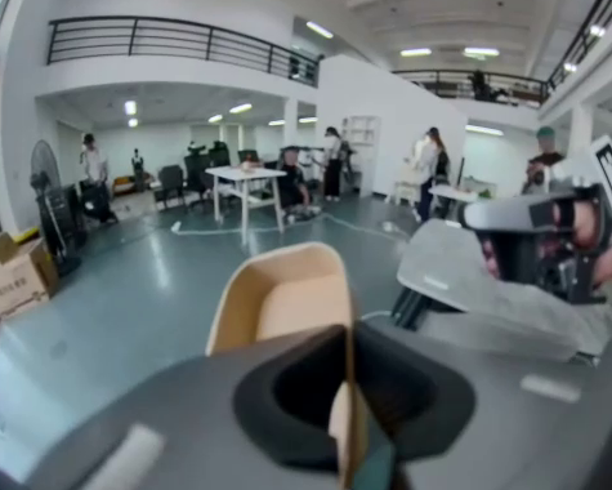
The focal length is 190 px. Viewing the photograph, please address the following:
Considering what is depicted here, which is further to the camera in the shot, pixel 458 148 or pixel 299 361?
pixel 458 148

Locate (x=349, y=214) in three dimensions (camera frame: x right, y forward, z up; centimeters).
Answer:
(69.4, 300.8, 48.5)

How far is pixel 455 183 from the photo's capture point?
9.907 feet

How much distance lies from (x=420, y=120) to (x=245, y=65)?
3.936 metres

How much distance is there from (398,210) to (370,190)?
125.1cm

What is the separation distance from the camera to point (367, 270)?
1648mm

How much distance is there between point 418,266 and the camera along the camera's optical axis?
445 millimetres

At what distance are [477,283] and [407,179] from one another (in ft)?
12.133

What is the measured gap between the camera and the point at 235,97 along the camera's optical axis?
4.032 meters

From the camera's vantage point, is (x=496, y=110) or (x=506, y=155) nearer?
(x=496, y=110)

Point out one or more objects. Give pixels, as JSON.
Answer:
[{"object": "container", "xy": [276, 301]}]

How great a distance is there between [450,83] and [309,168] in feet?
15.057

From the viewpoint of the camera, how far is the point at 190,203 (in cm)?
341.2

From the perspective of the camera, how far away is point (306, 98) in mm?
4347

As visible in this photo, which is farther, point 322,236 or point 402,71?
point 402,71

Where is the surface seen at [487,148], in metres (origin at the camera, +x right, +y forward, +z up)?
(5.080, 3.608, 2.738)

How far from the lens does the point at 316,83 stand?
4.438 metres

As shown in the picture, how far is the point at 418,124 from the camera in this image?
3.058 metres
